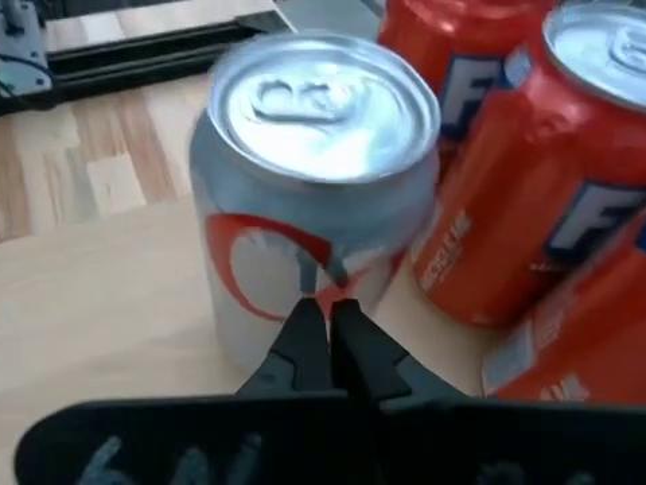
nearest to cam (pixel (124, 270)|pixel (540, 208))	pixel (540, 208)
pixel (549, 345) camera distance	15cm
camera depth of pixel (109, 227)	21cm
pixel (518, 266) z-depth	16cm
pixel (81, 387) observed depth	17cm
